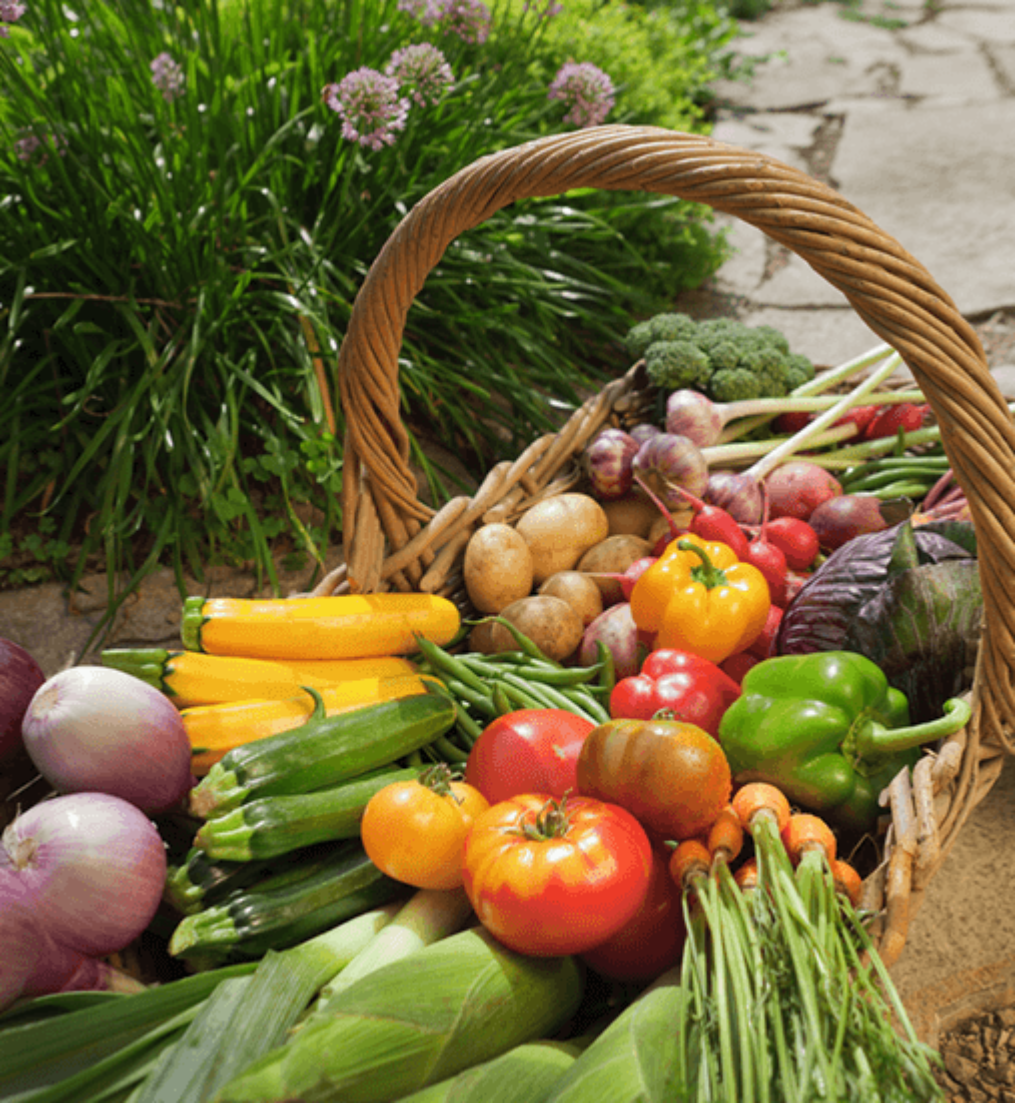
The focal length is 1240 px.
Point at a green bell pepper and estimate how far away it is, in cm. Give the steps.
Position in the image: (827, 733)
Endpoints: (721, 721), (963, 725)
Size in the image = √((963 − 721)² + (725 − 721)²) = 242 px
Actual size ≈ 11.5 cm
Distance from the camera = focal length × actual size / size in the image = 1240 × 11.5 / 242 = 58.9 cm
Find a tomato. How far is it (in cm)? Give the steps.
Position in the image: (555, 871)
Endpoints: (465, 877), (651, 867)
Size in the image = √((651 − 465)² + (877 − 867)²) = 186 px
Actual size ≈ 7.7 cm
Distance from the camera = focal length × actual size / size in the image = 1240 × 7.7 / 186 = 51.3 cm
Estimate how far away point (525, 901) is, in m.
0.507
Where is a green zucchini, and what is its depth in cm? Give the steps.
Position in the image: (323, 751)
Endpoints: (191, 795), (453, 707)
Size in the image = √((453 − 191)² + (795 − 707)²) = 276 px
Actual size ≈ 13.6 cm
Distance from the camera = focal length × actual size / size in the image = 1240 × 13.6 / 276 = 61.1 cm
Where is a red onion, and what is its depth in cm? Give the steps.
Position in the image: (109, 737)
Endpoints: (31, 703), (191, 775)
Size in the image = √((191 − 31)² + (775 − 703)²) = 175 px
Actual size ≈ 8.1 cm
Distance from the camera = focal length × actual size / size in the image = 1240 × 8.1 / 175 = 57.4 cm
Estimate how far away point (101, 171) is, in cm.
93.2
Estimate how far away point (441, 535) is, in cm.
77.0
